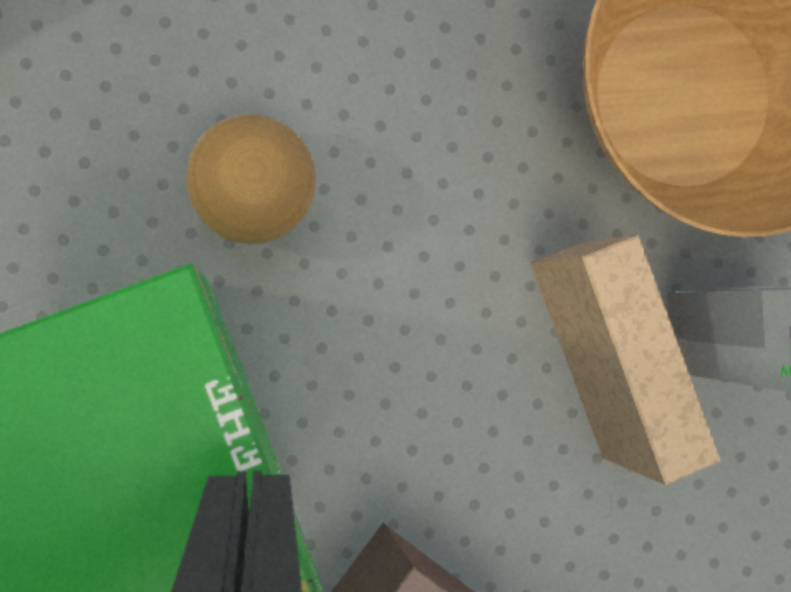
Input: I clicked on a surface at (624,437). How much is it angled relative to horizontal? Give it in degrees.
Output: 90 degrees
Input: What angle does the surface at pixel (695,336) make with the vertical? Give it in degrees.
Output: 0 degrees
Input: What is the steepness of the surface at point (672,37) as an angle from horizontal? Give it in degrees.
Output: 0 degrees
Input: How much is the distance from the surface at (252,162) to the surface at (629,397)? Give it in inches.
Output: 5.6 in
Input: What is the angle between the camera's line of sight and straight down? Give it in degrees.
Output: 12 degrees
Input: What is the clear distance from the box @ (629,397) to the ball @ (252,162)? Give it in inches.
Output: 3.4 in
